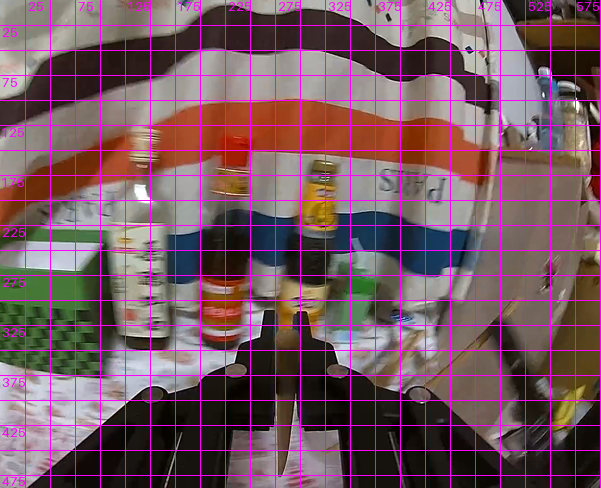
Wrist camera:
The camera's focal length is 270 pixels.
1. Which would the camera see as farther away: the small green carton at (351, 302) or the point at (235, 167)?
the small green carton at (351, 302)
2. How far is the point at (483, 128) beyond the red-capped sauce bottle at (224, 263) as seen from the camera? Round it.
approx. 5 cm
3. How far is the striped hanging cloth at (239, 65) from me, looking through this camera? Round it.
approx. 27 cm
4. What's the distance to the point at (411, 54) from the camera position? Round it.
approx. 31 cm
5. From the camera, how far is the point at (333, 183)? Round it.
approx. 31 cm
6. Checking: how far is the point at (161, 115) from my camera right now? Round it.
approx. 26 cm
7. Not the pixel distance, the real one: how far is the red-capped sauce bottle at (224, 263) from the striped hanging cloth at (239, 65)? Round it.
approx. 24 cm
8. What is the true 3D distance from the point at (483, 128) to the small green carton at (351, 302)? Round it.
approx. 36 cm
